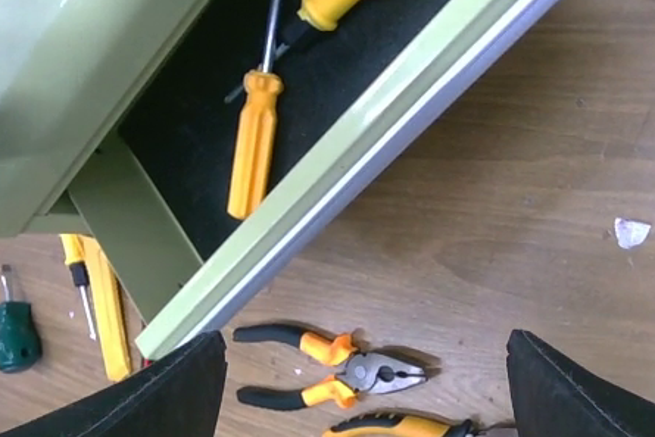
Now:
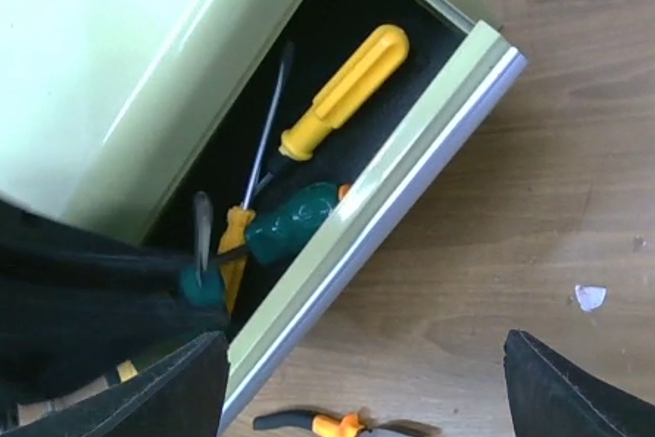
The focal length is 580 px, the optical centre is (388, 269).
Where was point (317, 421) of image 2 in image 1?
[305, 338]
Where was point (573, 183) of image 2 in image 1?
[631, 101]
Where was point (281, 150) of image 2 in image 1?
[301, 15]
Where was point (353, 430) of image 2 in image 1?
[346, 352]
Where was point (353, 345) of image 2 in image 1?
[354, 260]
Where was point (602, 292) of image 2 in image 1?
[646, 228]
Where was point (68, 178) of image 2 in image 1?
[37, 10]
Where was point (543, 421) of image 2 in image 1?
on the gripper
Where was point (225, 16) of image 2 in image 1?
out of view
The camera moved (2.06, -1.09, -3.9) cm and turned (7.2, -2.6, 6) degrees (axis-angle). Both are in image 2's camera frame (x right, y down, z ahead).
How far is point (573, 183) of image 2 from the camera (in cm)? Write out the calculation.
In image 1: (631, 101)
Lens distortion: small
With the camera's turn undone = (631, 101) rotated by (-7.2, 2.6, -6) degrees = (639, 150)
Disparity in x = 639 − 573 = 66 px
Pixels from centre = 639 − 388 = 251 px
Depth = (focal length × move right − pixels from centre × move ahead) ÷ disparity = (580 × 2.06 − 251 × (-3.9)) ÷ 66 = (1194.8 − (-978.9)) ÷ 66 = 2173.7 ÷ 66 = 32.9 cm
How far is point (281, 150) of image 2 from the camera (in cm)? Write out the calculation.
In image 1: (301, 15)
Lens distortion: small
With the camera's turn undone = (301, 15) rotated by (-7.2, 2.6, -6) degrees = (310, 107)
Disparity in y = 107 − 150 = -43 px
Pixels from centre = 107 − 269 = -162 px
Depth = (focal length × move down − pixels from centre × move ahead) ÷ disparity = (580 × (-1.09) − (-162) × (-3.9)) ÷ (-43) = (-632.2 − 631.8) ÷ (-43) = -1264 ÷ (-43) = 29.4 cm
